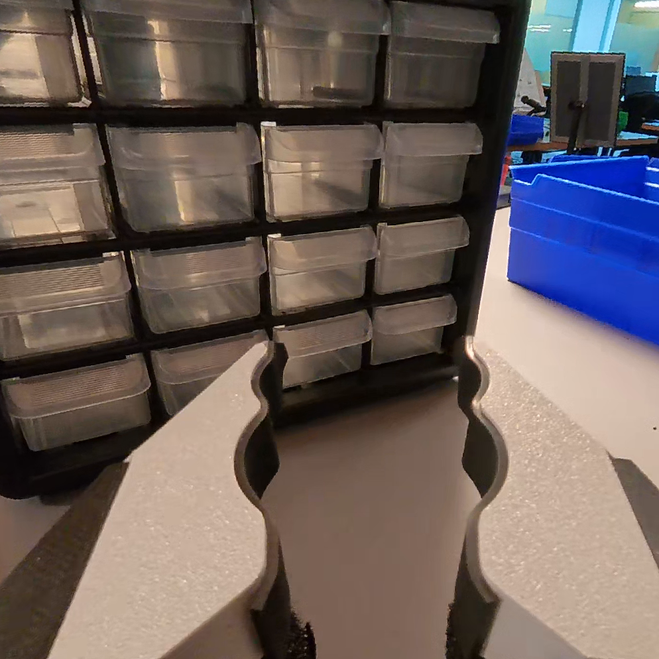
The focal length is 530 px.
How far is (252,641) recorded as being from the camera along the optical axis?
6.7 cm

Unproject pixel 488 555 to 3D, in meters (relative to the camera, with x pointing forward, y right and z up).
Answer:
(0.070, 0.023, -0.032)

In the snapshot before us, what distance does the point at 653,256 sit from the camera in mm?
385

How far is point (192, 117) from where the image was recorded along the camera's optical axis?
0.229 m

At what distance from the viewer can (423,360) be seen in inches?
13.23

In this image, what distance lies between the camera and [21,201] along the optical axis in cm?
21.3

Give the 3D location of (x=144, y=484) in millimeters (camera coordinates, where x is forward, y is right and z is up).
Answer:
(88, -30, -26)

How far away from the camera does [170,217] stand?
0.790ft

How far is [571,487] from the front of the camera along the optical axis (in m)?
0.081

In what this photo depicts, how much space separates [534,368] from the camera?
0.368 m

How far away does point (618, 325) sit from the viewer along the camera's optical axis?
428mm

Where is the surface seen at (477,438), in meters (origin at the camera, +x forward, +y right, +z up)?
(0.101, 0.029, -0.022)

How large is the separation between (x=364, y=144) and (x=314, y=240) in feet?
0.162
